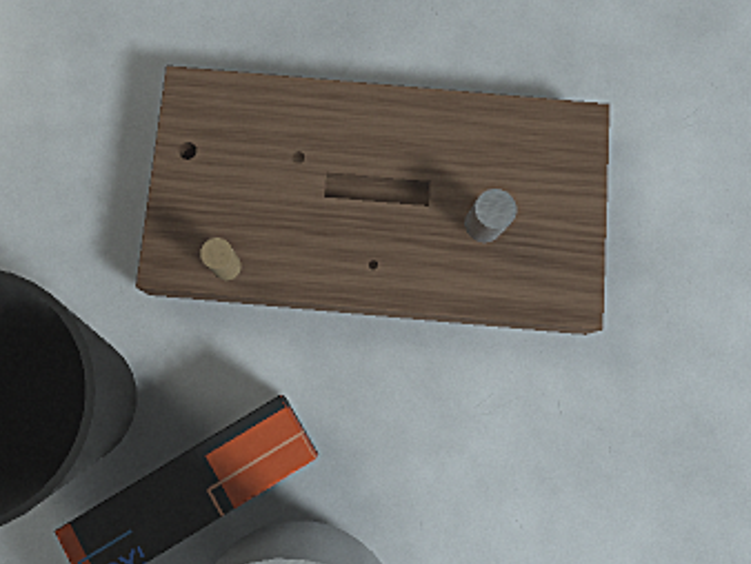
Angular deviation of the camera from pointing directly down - 9 degrees
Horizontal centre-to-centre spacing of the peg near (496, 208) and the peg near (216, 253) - 112 mm
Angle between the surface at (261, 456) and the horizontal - 0 degrees
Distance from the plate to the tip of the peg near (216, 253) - 30 mm
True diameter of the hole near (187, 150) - 8 mm
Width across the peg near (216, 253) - 12 mm
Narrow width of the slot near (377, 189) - 11 mm
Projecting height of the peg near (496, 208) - 28 mm
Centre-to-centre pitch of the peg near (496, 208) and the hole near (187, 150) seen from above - 134 mm
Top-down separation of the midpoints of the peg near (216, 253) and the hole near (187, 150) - 55 mm
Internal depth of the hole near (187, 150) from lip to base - 9 mm
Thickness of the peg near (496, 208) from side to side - 16 mm
